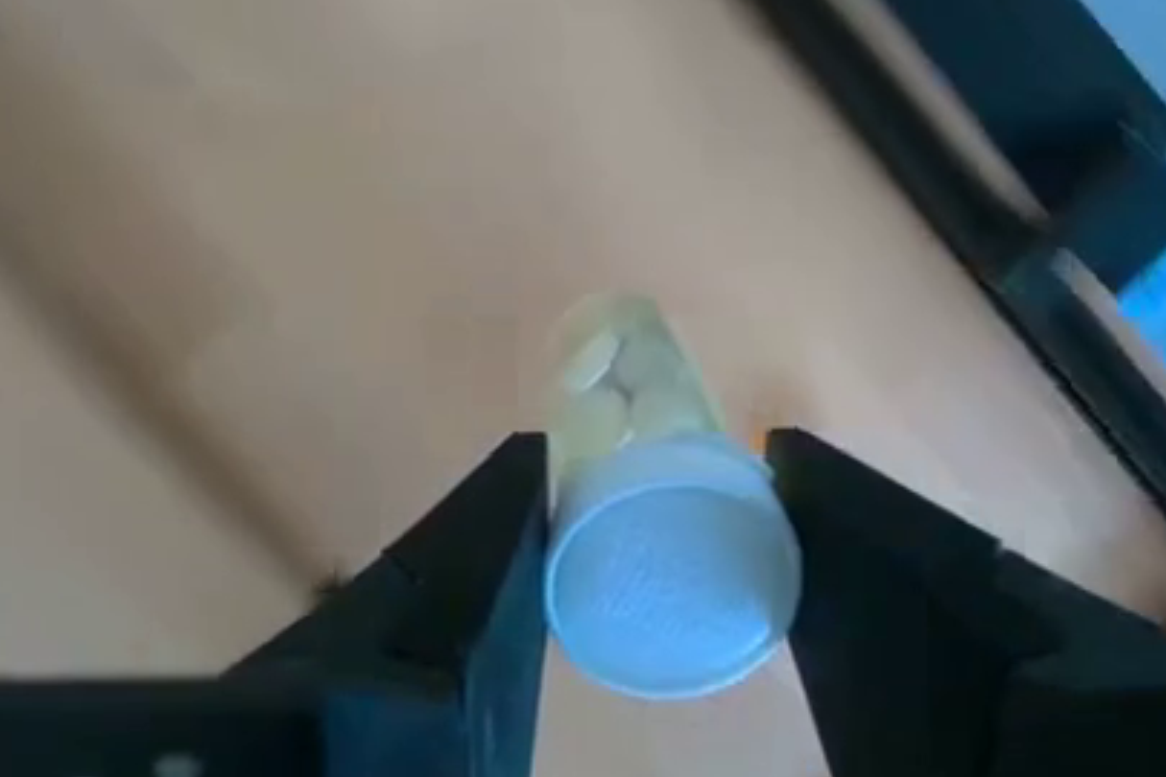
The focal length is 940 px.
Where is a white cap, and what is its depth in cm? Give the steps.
Location: (669, 585)
Edge pixels: (672, 438), (672, 697)
Size in pixels = 697 − 438 = 259 px
Real size ≈ 2.6 cm
Distance from the camera = focal length × real size ÷ size in pixels = 940 × 2.6 ÷ 259 = 9.4 cm
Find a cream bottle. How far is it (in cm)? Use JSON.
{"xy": [626, 387], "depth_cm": 11.9}
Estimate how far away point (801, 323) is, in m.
0.338
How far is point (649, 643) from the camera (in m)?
0.091
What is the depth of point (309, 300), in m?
0.328
